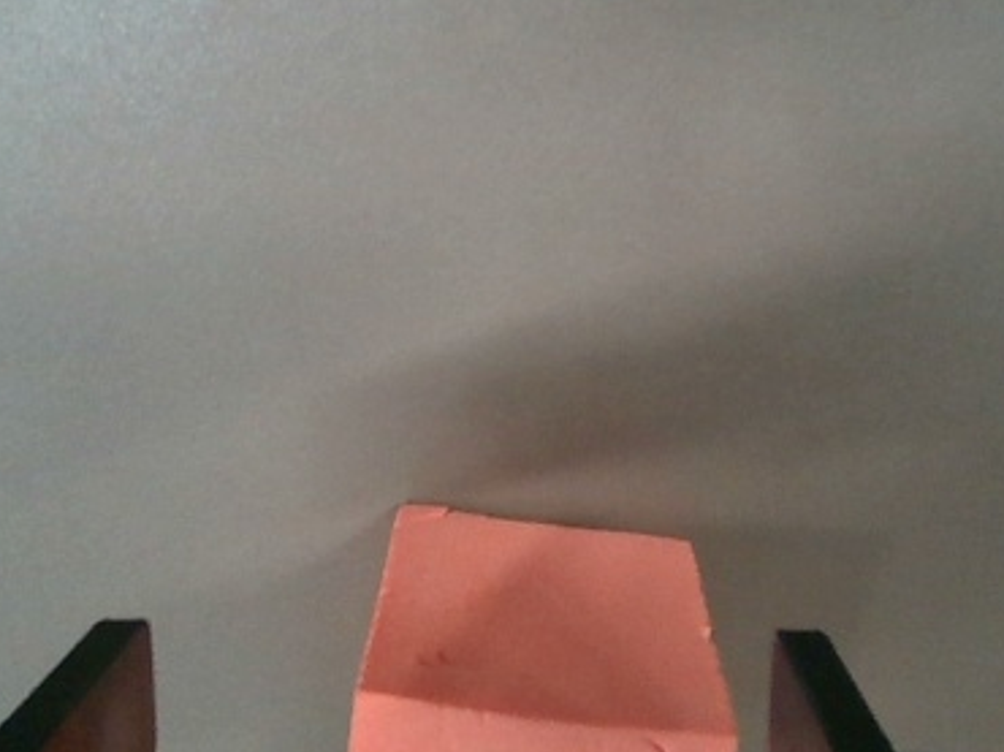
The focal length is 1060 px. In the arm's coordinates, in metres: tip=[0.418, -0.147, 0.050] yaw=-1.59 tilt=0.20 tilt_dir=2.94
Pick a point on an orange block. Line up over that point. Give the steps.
Orange block: at (535, 737)
Spot straight below the gripper: (468, 650)
Error right in the image: about 0.011 m
Error up in the image: about -0.009 m
Image right, in the arm's axes = (cos(yaw), sin(yaw)) = (cos(-1.59), sin(-1.59)) = (-0.019, -1.000)
Image up, in the arm's axes = (-sin(yaw), cos(yaw)) = (1.000, -0.019)
Move = error right * image right + error up * image up = 0.011 * (-0.019, -1.000) + (-0.009) * (1.000, -0.019) = (-0.009, -0.011) m
Goal = tip + move = (0.418, -0.147) + (-0.009, -0.011) = (0.409, -0.158) m
Distance to move = sqrt((-0.009)^2 + (-0.011)^2) = 0.014 m
Already lined up (within 0.02 m)? 0.014 < 0.02, so yes
